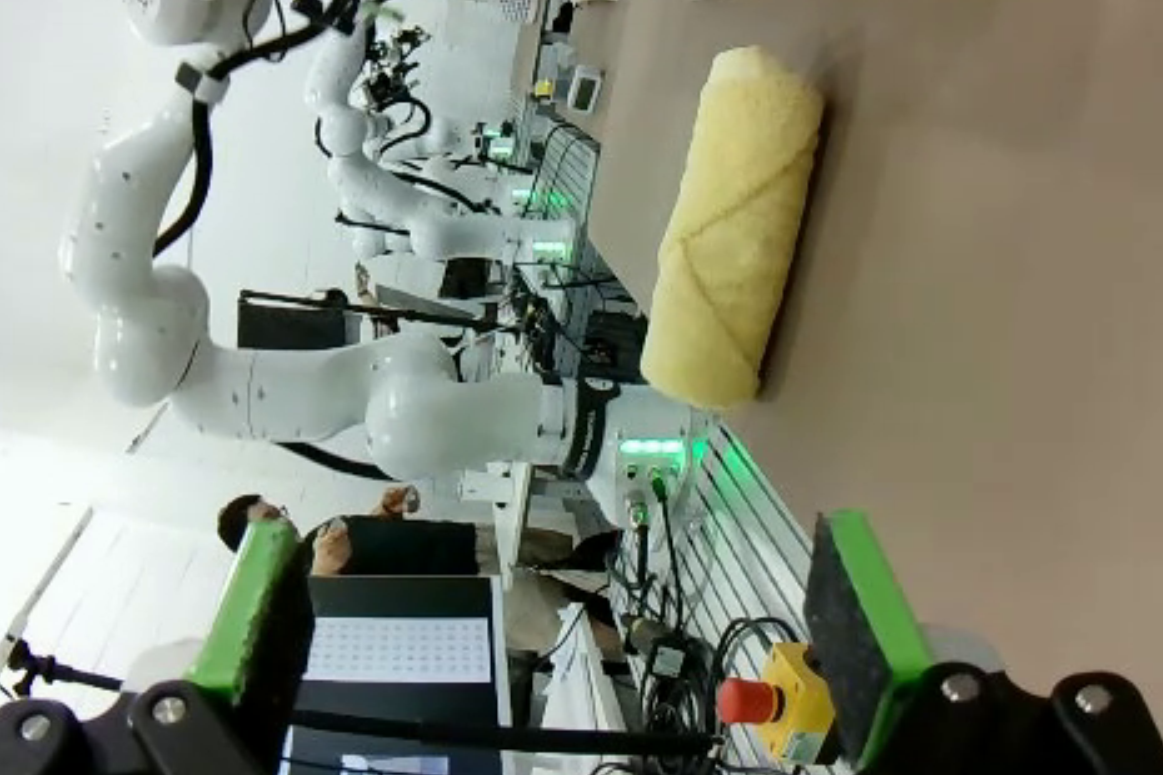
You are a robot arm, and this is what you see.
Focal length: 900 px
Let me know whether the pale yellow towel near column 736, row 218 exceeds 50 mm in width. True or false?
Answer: True
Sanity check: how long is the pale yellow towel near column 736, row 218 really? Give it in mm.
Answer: 228
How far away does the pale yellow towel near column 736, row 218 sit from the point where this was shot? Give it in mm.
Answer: 544
